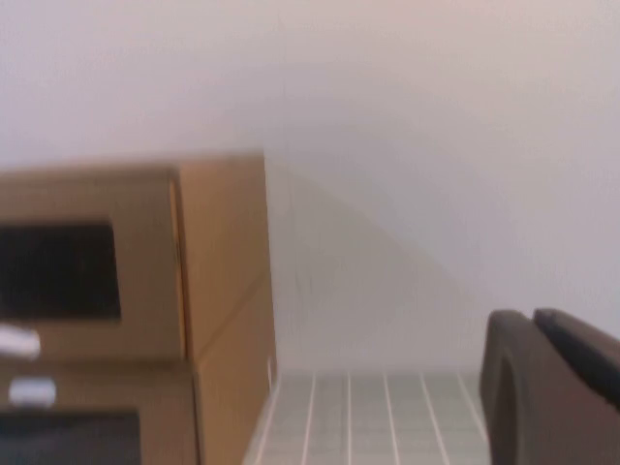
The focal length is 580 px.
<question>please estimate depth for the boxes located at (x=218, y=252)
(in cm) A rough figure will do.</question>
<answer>about 54cm</answer>
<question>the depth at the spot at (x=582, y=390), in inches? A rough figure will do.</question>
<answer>about 3in</answer>
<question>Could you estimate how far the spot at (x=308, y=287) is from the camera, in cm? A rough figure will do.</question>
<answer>about 81cm</answer>
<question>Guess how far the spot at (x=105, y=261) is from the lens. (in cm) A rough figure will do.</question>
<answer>about 44cm</answer>
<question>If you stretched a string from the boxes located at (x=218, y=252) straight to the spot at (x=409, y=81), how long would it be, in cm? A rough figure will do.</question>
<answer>about 37cm</answer>
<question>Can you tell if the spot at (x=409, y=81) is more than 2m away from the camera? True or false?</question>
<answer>false</answer>
